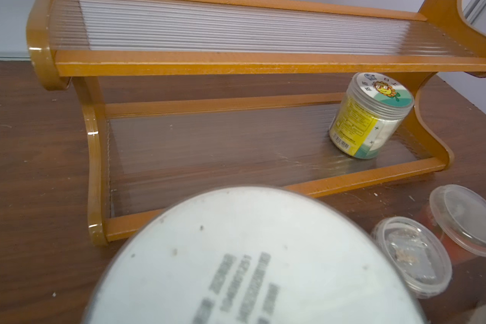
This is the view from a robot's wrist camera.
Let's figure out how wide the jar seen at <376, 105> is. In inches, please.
3.0 in.
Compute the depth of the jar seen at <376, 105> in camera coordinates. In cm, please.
31.8 cm.
